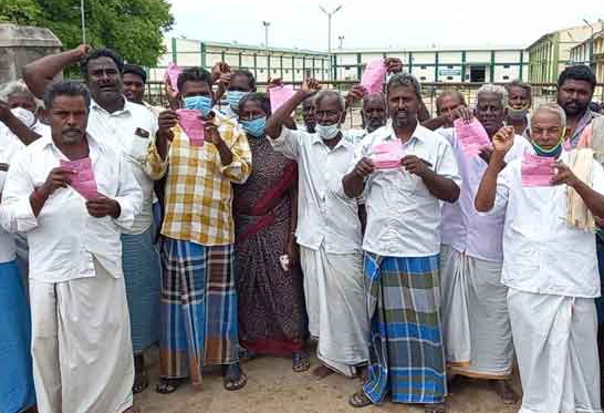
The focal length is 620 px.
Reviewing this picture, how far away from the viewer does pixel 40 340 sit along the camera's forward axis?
3.74 meters

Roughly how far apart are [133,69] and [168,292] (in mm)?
1776

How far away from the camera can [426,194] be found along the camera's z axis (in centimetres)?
381

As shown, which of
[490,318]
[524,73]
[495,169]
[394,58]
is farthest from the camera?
[524,73]

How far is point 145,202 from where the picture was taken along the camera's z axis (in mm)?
4357

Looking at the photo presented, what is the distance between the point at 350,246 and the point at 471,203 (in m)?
0.88

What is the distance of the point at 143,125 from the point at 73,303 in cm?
135

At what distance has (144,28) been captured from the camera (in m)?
28.0

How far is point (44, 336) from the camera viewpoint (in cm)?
373

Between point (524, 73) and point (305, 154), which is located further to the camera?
point (524, 73)

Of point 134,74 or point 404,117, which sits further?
point 134,74

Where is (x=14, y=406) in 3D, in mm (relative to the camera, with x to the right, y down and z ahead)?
(-1777, 1243, 3972)

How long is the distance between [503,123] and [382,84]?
0.96 metres

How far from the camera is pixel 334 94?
415 cm

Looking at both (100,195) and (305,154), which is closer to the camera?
(100,195)

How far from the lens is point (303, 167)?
14.6 feet

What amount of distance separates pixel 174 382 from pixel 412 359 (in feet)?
5.69

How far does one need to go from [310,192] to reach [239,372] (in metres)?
1.43

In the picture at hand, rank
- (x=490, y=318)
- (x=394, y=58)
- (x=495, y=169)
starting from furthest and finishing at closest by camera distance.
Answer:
(x=394, y=58)
(x=490, y=318)
(x=495, y=169)

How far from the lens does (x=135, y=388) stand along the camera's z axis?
4481mm

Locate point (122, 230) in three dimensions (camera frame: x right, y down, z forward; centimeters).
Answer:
(-122, 16, 429)

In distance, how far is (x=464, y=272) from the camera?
408 centimetres

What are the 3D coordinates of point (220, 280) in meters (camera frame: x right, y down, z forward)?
(-0.57, 0.53, 4.43)
